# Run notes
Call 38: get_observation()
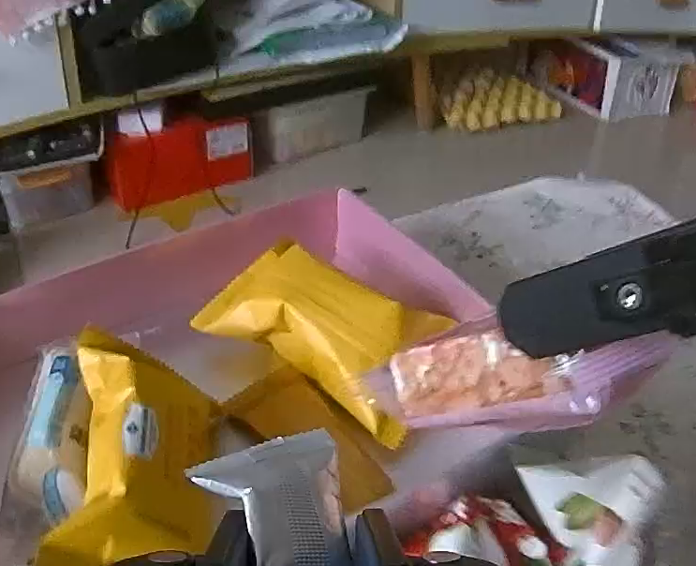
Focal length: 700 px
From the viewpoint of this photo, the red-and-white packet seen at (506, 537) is 24 centimetres away.
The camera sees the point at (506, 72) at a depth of 154 centimetres.
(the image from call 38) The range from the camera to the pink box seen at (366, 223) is 39 centimetres.
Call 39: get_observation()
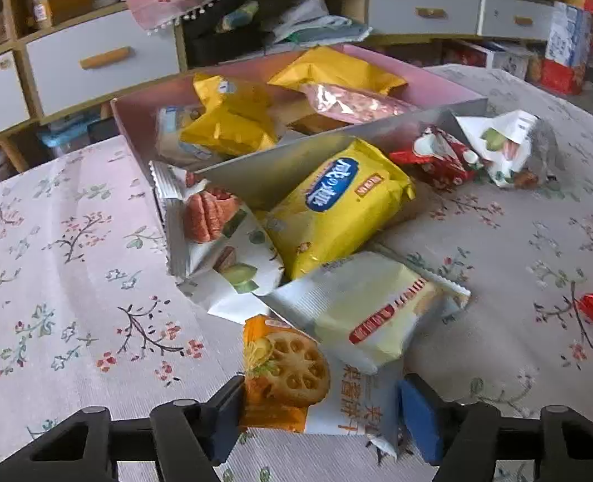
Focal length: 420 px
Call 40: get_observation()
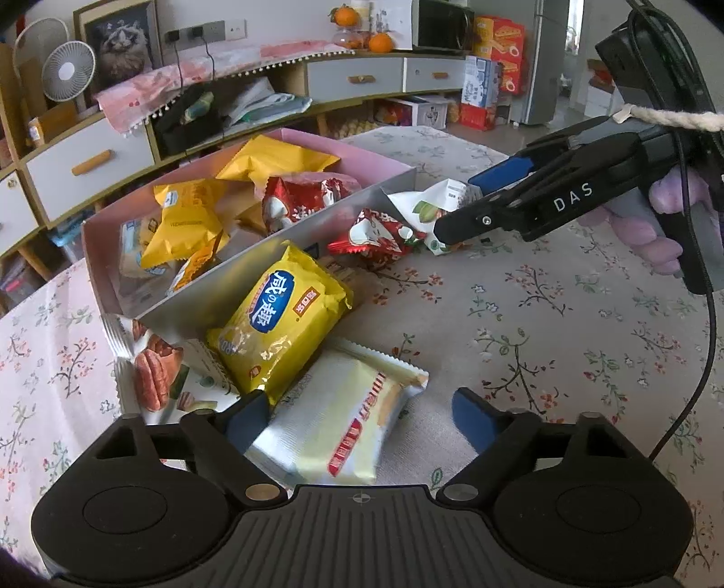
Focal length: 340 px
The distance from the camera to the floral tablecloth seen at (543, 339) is 19 centimetres.
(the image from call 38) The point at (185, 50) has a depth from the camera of 96 centimetres.
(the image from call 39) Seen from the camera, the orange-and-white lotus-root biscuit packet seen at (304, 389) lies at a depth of 13 centimetres.
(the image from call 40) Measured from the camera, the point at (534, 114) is 160 centimetres away.
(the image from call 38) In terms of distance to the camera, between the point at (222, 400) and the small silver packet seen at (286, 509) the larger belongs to the point at (222, 400).
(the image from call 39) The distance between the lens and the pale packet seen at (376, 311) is 16 centimetres.
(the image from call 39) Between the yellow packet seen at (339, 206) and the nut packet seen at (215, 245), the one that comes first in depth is the nut packet.
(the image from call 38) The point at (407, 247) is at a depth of 36 centimetres.
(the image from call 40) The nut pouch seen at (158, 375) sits 12 centimetres from the camera.
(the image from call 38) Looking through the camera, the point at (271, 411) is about 31 centimetres away.
